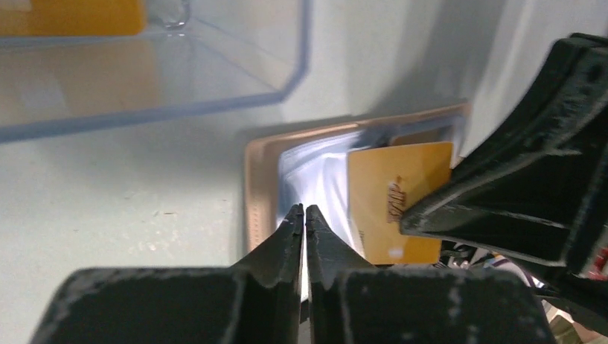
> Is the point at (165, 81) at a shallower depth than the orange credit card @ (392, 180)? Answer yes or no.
yes
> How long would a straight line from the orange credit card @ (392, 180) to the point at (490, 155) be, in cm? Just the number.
4.9
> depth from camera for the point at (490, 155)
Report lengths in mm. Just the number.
157
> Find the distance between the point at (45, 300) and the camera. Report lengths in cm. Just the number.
11.7
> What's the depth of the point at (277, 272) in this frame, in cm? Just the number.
7.4
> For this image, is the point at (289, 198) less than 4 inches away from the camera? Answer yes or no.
no
